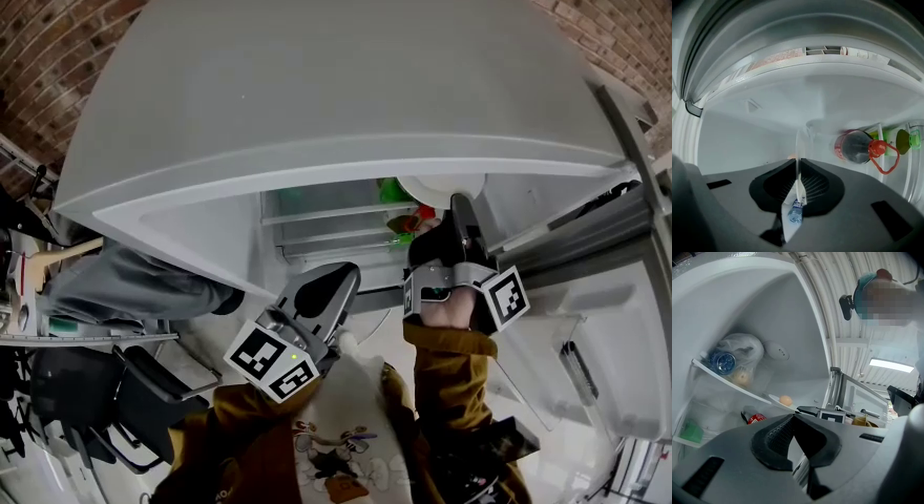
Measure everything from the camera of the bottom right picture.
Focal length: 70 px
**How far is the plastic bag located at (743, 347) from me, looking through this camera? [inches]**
~8.0 in

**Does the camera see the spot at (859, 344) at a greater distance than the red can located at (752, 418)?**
yep

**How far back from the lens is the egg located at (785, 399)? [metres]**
~0.281 m

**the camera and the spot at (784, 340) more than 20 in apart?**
nope

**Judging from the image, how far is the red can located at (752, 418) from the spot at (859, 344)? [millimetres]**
~1959 mm

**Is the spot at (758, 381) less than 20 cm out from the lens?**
nope

